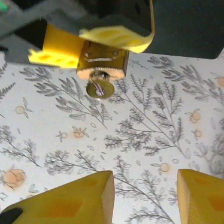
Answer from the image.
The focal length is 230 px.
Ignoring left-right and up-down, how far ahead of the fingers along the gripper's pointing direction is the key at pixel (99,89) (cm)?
5.2
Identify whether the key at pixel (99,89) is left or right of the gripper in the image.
left
